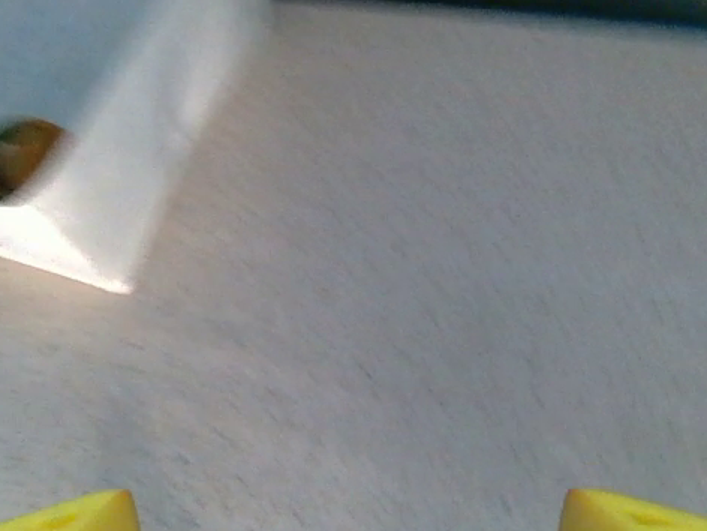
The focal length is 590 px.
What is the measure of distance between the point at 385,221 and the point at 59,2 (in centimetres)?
32.5

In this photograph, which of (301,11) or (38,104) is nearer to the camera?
(38,104)

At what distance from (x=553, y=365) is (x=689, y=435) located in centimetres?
8.1

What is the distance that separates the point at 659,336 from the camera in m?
0.356

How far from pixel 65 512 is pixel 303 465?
0.885 feet

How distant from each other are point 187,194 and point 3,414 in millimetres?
206

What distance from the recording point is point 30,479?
0.350m

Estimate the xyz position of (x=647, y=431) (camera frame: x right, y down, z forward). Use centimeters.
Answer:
(16.5, 9.3, 32.5)

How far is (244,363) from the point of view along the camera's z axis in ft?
1.242

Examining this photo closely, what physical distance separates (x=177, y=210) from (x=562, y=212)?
287mm

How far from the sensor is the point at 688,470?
0.312 m

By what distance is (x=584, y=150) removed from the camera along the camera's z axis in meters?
0.445

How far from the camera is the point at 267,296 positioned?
0.405 m

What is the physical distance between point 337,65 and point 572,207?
247mm

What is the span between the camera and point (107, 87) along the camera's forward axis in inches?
14.72

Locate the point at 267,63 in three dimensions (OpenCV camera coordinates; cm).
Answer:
(-7.9, -18.4, 54.8)

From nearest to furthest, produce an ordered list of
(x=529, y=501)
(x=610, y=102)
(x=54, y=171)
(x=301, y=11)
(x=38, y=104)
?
(x=529, y=501) < (x=54, y=171) < (x=38, y=104) < (x=610, y=102) < (x=301, y=11)

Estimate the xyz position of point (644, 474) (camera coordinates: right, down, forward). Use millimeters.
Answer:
(158, 114, 313)

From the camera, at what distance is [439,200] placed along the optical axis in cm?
43.5

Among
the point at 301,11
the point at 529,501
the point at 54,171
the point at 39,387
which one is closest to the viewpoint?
the point at 529,501

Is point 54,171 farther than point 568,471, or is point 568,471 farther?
point 54,171

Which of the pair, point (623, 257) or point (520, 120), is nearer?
point (623, 257)

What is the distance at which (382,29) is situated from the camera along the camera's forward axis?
55.5 cm
